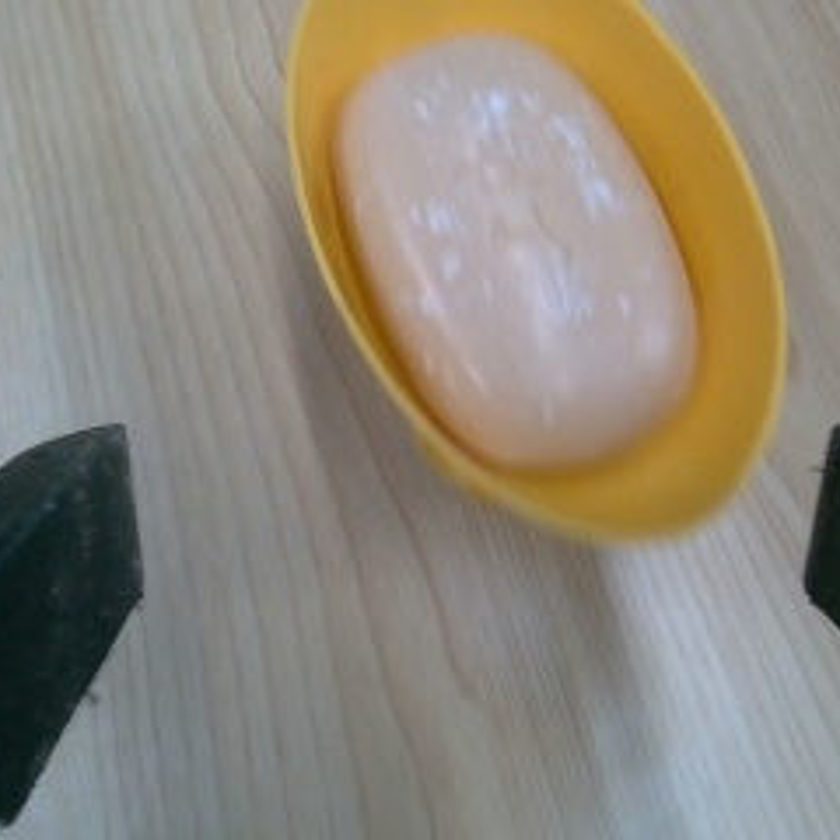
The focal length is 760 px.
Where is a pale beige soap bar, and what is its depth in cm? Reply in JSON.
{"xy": [498, 201], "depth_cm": 13.8}
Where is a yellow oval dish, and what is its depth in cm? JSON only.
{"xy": [642, 495], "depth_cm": 12.7}
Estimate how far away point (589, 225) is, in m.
0.14
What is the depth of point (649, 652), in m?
0.17
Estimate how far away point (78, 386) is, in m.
0.19
